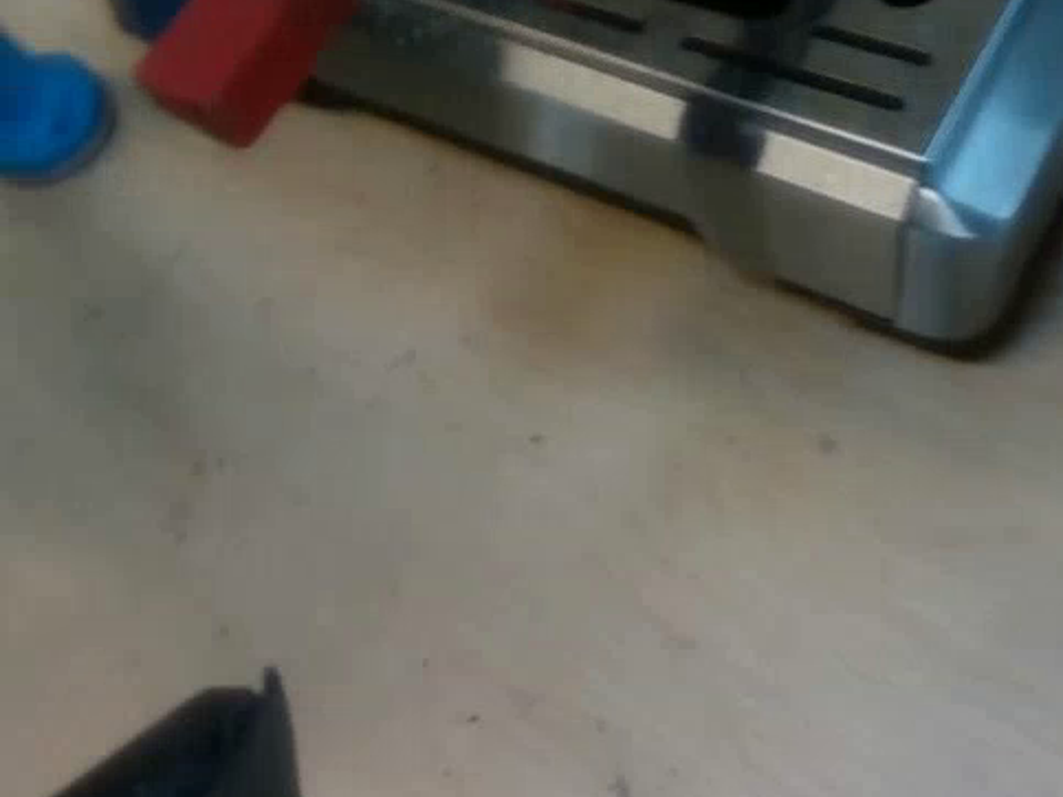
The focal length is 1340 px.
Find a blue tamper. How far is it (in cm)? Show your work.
Location: (42, 111)
Edges: (59, 53), (59, 179)
Size in pixels = 179 - 53 = 126 px
Actual size ≈ 4.2 cm
Distance from the camera = focal length · actual size / size in pixels = 1340 · 4.2 / 126 = 44.7 cm
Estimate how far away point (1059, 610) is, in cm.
34.2
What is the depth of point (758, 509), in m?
0.369
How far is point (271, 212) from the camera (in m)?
0.445
